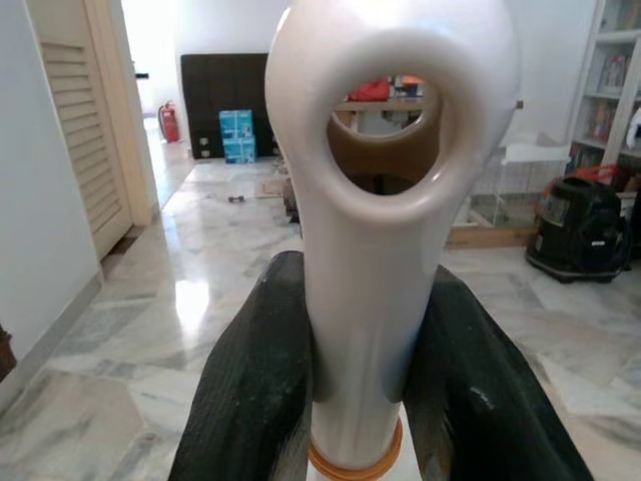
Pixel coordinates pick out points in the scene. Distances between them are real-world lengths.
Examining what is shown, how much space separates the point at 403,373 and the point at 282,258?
0.032 meters

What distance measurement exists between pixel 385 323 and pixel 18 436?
51.01 inches

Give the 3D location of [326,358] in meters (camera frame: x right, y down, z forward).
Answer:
(0.000, 0.021, 0.072)

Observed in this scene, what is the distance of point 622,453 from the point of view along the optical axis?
96.3cm

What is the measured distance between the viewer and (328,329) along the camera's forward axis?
6.7 centimetres

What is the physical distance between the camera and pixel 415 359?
0.247ft

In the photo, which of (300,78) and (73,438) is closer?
(300,78)

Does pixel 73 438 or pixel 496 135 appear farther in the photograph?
pixel 73 438

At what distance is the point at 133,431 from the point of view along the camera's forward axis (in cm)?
101.6

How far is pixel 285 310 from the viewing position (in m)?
0.067

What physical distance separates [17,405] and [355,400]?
53.78 inches

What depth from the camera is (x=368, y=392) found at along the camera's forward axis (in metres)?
0.076

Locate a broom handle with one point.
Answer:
[389, 209]

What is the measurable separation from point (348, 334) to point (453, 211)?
2.5 cm

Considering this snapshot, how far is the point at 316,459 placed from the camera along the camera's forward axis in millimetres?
95

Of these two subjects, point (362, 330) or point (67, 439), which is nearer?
point (362, 330)

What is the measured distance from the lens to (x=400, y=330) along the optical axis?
0.066 metres

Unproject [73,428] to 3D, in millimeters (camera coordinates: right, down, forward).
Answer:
(-631, 472, 1022)
